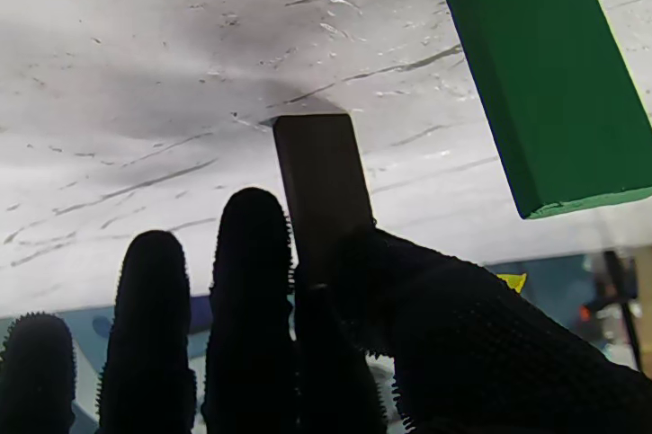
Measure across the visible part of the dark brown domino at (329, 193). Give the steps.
Physical size ≈ 1.9 cm
Edge pixels: (287, 202), (366, 186)
Apparent size = √((366 - 287)² + (202 - 186)²) = 81 px
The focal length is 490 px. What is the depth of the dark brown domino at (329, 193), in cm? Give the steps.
Distance from the camera = focal length · physical size / apparent size = 490 · 1.9 / 81 = 11.5 cm
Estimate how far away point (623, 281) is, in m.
0.926
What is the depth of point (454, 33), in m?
0.101
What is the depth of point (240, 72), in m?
0.100
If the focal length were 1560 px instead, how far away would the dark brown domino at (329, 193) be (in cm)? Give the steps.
Distance from the camera = focal length · physical size / apparent size = 1560 · 1.9 / 81 = 36.6 cm
